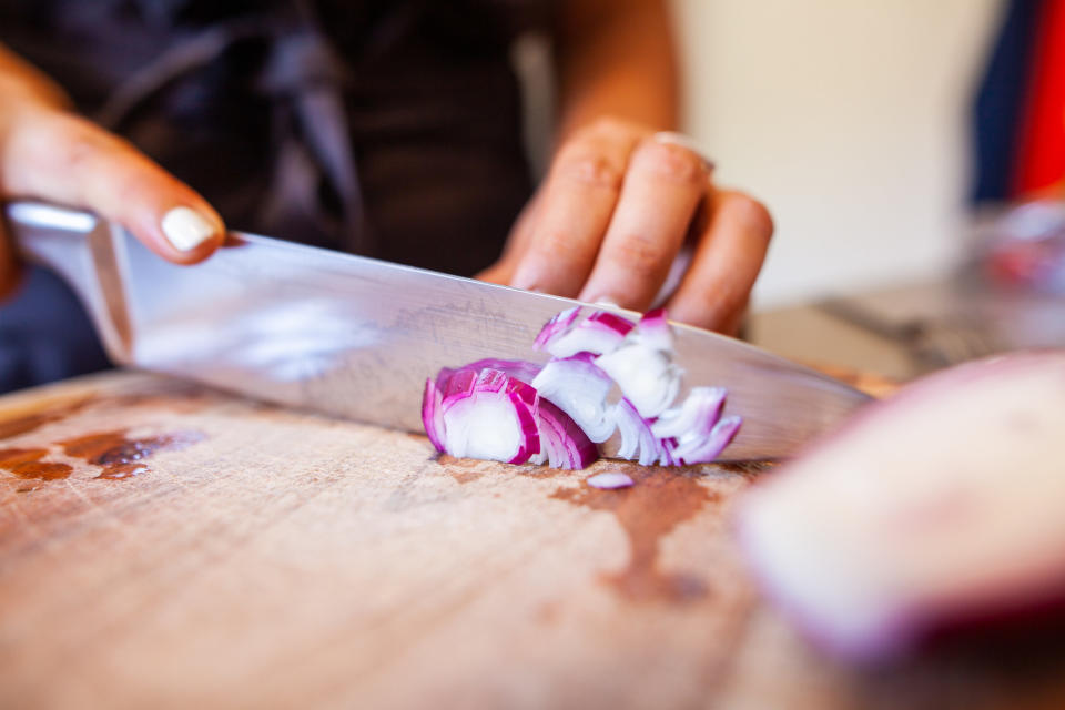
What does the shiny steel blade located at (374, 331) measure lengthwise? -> 8.1 inches.
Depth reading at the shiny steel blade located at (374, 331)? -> 7.4 inches.
